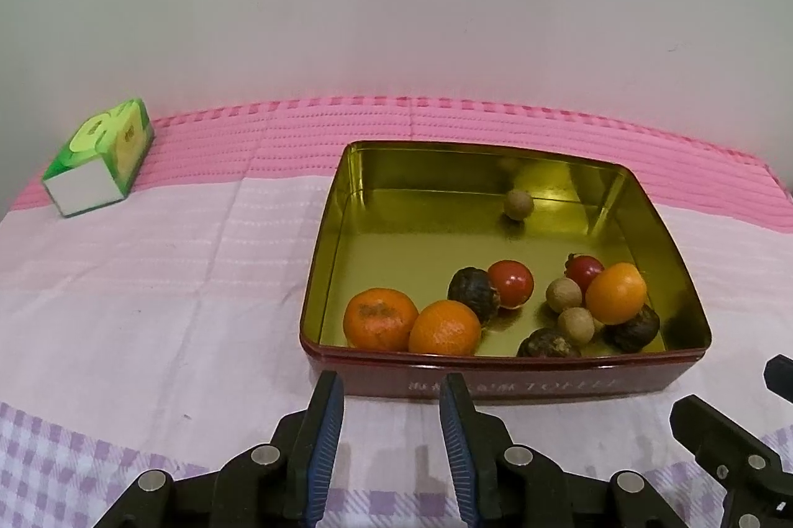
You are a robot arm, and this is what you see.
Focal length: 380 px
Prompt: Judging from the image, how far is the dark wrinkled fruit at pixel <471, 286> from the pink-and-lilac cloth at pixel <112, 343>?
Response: 24.9 cm

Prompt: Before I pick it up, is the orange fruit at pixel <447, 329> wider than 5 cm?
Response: no

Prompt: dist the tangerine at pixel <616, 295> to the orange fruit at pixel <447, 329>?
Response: 10.8 cm

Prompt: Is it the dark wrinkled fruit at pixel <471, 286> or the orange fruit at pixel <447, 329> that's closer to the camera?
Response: the orange fruit

